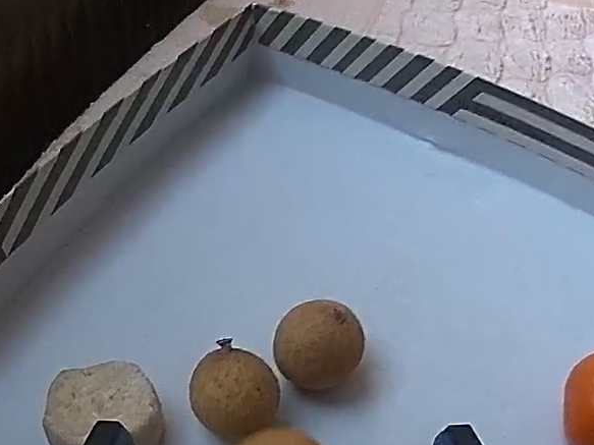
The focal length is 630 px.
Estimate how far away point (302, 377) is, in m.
0.163
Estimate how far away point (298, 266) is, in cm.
20.1
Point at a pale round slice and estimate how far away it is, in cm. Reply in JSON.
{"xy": [82, 397], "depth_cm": 15.1}
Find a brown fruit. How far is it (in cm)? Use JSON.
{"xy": [319, 342], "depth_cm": 16.1}
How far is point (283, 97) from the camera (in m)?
0.254
